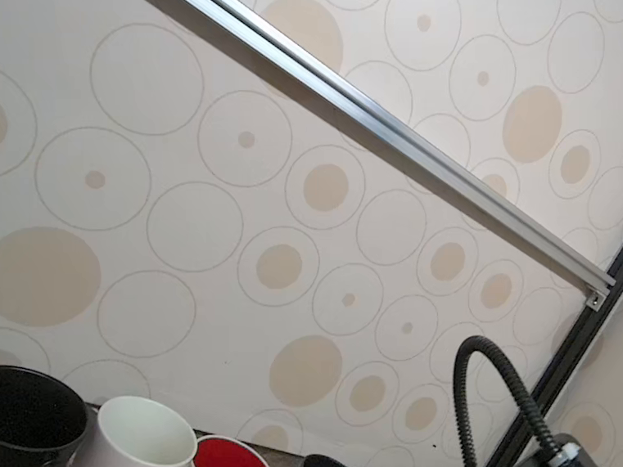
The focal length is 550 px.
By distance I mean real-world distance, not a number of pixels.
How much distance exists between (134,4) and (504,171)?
49.5 centimetres

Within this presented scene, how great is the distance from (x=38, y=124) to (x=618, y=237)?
33.04 inches

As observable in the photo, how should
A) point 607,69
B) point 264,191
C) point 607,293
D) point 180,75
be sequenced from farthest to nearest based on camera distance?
point 607,293 → point 607,69 → point 264,191 → point 180,75

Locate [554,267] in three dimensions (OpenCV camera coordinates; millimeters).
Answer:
(403, 52, 847)

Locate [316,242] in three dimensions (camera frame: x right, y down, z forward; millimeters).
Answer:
(13, 11, 720)

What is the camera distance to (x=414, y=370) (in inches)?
32.98

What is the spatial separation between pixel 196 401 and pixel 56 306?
20.0cm

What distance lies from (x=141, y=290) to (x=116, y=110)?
0.630 ft

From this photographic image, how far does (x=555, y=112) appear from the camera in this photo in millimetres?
749

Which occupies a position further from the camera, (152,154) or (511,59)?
(511,59)

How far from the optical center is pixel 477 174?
2.445ft

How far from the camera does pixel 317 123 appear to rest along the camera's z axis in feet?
2.18

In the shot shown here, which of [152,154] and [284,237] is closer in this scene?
[152,154]

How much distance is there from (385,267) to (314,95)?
0.25 metres

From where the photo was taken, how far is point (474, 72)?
0.69 meters

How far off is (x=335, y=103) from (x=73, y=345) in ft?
1.27

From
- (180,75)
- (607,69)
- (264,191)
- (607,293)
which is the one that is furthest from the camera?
(607,293)

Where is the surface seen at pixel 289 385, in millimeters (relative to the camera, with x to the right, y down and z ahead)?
(-23, 198, 780)

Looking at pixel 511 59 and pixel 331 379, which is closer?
pixel 511 59

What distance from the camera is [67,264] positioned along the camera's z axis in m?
0.64

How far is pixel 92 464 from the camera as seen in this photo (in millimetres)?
448

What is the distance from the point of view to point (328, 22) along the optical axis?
626mm

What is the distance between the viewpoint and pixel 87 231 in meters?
0.64
